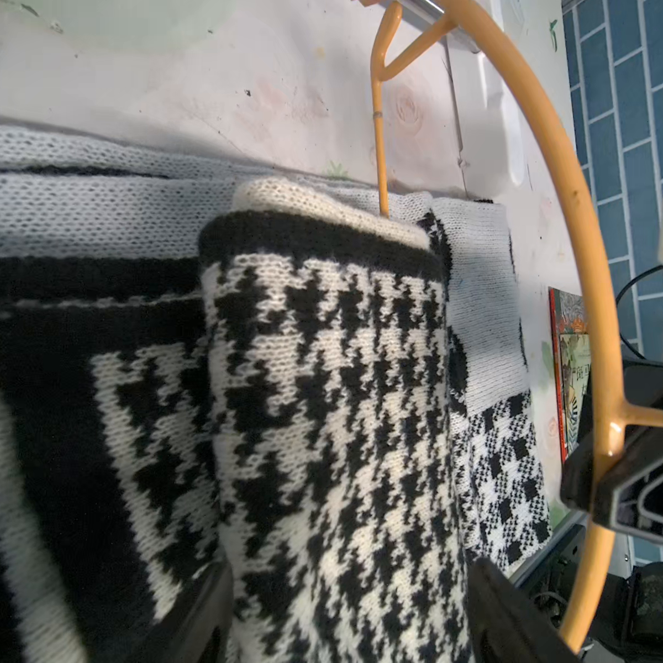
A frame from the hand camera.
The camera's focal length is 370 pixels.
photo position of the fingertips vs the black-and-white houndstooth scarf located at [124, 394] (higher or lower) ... Lower.
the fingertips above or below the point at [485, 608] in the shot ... Above.
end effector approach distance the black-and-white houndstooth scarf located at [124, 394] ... 5 cm.
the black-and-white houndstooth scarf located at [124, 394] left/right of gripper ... Left.
